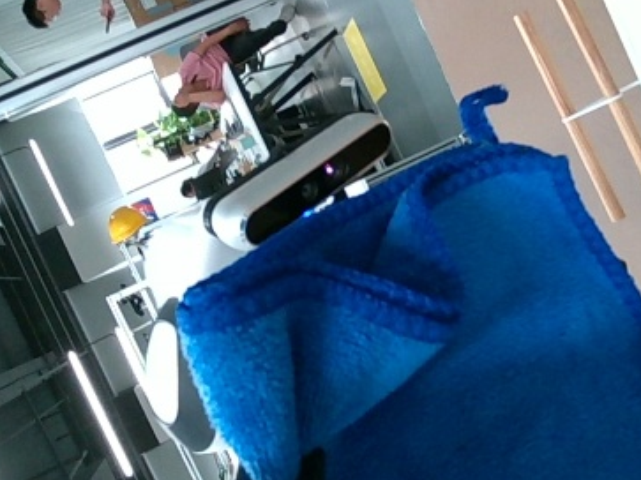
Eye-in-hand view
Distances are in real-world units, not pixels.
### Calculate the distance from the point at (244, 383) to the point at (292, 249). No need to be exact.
3 centimeters

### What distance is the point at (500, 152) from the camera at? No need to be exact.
18 centimeters

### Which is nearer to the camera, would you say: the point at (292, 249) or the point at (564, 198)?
The point at (292, 249)

